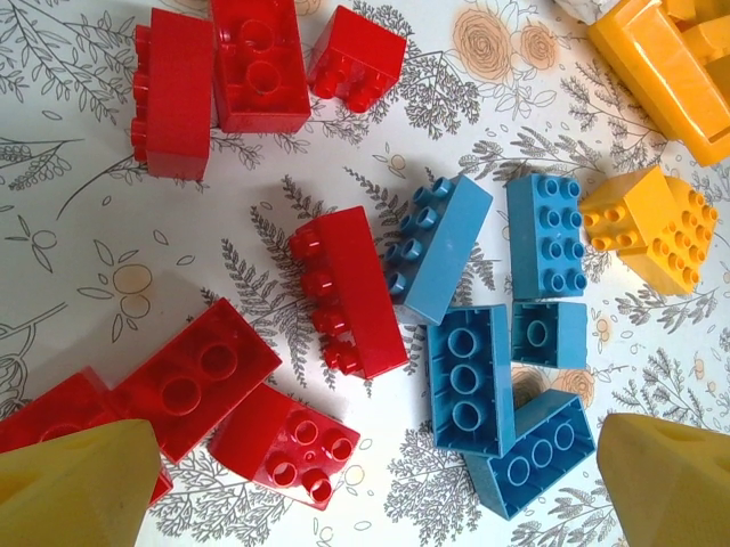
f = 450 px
**From the camera's viewpoint, would 'go right of the small blue plastic brick near (472,407)' be a good hint for finding the chunky orange plastic block near (637,37)?
(a) yes
(b) no**
a

**If a horizontal line swept down the image from its top edge, which would it touch first, the chunky orange plastic block near (637,37) or the small blue plastic brick near (472,407)?
(a) the small blue plastic brick
(b) the chunky orange plastic block**
b

**Which vertical edge of the picture, right or left, is nearest to the long blue brick near (553,443)?
(a) right
(b) left**
a

**A robot computes the horizontal offset from the small blue plastic brick near (472,407) to the chunky orange plastic block near (637,37) in image pixels, with x increasing rightward. Is that offset positive or negative?
(a) positive
(b) negative**
a

**If you stood in front of the camera looking at it, would the long blue brick near (553,443) be on your left?
(a) no
(b) yes**
b

